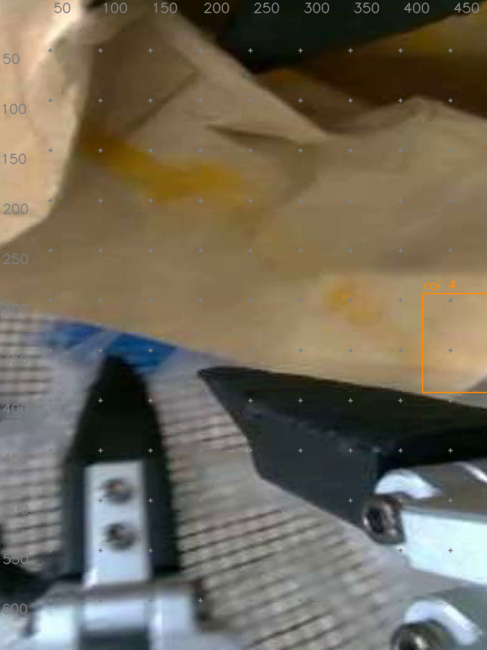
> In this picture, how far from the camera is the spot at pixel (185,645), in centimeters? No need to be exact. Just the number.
12
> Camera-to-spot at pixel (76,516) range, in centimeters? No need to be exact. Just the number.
14
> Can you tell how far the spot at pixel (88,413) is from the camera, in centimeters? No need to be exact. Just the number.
16
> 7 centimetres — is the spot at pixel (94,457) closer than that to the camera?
Nope
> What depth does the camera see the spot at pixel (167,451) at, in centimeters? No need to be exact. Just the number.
16
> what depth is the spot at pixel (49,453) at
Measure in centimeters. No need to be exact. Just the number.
16
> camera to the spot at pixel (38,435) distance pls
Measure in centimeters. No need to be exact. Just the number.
16
